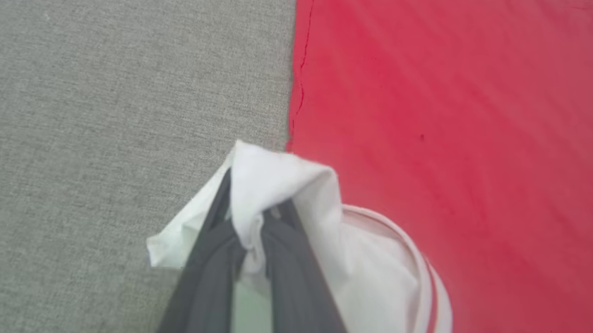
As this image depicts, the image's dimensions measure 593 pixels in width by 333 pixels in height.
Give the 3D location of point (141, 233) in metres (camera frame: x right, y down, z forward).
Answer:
(-0.070, 0.030, 0.153)

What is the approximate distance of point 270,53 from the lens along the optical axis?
8.63 inches

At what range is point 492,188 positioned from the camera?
0.696 ft

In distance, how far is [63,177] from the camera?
15.3 centimetres

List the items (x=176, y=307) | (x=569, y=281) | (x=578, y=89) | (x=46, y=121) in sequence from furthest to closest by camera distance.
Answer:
(x=578, y=89)
(x=569, y=281)
(x=46, y=121)
(x=176, y=307)

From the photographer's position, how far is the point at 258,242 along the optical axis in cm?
8.0

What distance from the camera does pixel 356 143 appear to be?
0.201 metres

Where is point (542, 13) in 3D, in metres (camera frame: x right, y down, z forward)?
(0.244, -0.152, 0.346)

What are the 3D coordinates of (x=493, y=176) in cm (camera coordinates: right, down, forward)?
(11.8, 0.6, 21.7)

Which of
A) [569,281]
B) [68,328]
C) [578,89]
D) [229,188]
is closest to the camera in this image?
[229,188]

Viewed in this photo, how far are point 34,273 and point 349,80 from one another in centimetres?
19.5

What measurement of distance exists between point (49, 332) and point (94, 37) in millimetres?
158

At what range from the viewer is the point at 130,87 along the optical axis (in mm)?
182

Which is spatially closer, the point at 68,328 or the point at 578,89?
the point at 68,328

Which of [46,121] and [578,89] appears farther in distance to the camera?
[578,89]

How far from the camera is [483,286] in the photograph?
0.186 metres

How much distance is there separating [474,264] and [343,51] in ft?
0.495

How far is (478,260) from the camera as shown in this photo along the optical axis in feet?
0.627

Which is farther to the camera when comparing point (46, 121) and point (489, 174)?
point (489, 174)

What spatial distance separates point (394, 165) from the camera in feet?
0.662

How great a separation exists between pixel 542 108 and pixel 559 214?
0.085 meters

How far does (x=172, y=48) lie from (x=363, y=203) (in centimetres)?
14.4

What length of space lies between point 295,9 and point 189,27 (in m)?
0.080
